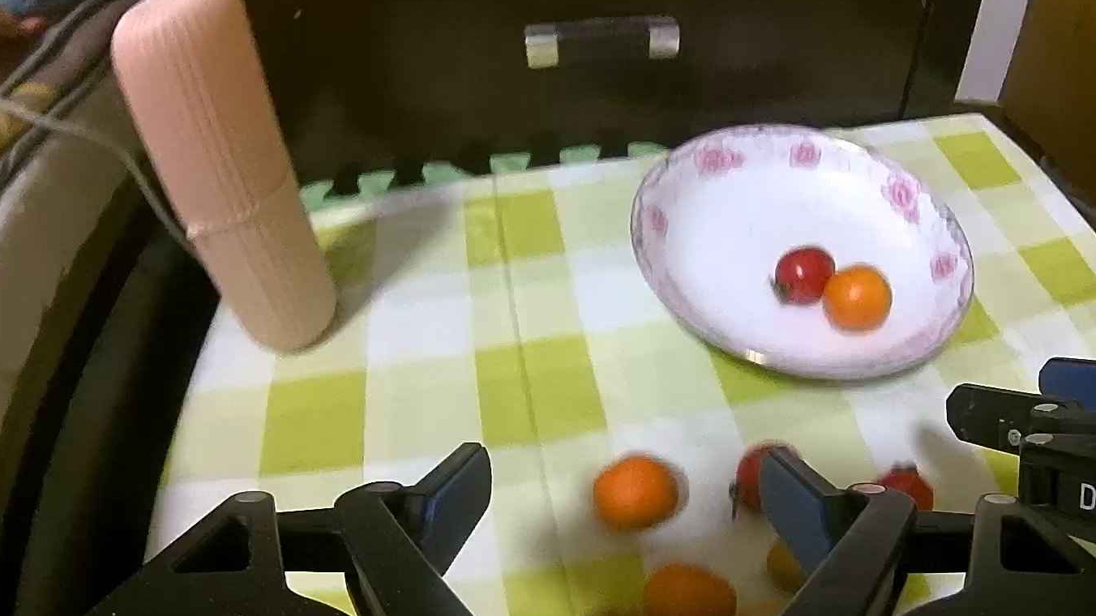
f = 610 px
Q: Stitching this image onto the left end of a panorama, would the red tomato seen at x=803, y=270 sit nearer the stitch line than the far edge?
A: yes
Q: Assuming grippers parked at each side edge of the image and the closer one picks things up, will the right gripper pick up the flowered white plate seen at x=736, y=196?
A: yes
